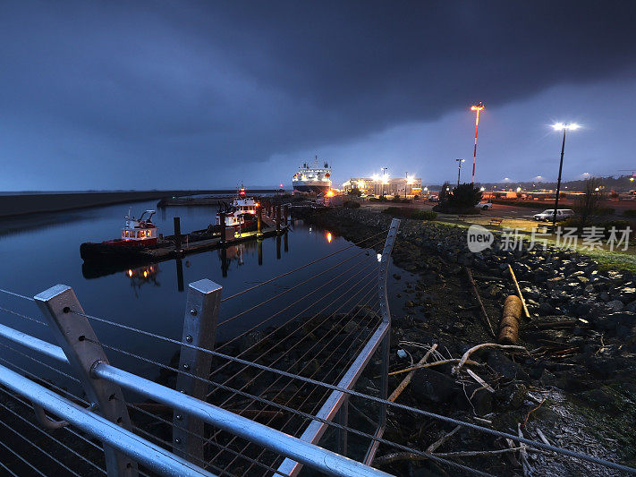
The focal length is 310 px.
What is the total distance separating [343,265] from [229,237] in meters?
12.5

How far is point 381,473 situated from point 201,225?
163 feet

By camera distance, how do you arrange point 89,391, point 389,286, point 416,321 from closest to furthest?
1. point 89,391
2. point 416,321
3. point 389,286

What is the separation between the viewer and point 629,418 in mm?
4726

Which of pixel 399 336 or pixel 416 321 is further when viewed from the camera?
pixel 416 321

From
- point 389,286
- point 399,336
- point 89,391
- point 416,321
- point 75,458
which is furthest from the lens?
point 389,286

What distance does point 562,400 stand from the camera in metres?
5.20

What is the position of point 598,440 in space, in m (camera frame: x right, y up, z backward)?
(3.83, -2.77, -4.43)

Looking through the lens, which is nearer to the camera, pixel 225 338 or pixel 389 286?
pixel 225 338

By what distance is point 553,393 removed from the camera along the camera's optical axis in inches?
212

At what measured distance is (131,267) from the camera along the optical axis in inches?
870

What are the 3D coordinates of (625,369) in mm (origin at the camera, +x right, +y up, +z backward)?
(5507, -2345, -5831)

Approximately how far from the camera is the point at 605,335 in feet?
27.8

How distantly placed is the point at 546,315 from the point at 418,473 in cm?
881

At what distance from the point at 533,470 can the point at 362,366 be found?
2.71 m

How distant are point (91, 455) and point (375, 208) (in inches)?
1671

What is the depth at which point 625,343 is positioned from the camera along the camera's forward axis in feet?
24.1

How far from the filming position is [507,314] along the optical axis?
32.9 feet

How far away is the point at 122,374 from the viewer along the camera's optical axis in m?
1.55

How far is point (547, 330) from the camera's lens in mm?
9105

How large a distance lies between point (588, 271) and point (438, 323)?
6425 millimetres

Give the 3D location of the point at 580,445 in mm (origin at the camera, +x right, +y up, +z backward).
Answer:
(3547, -2797, -4375)

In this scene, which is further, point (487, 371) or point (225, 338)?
point (225, 338)
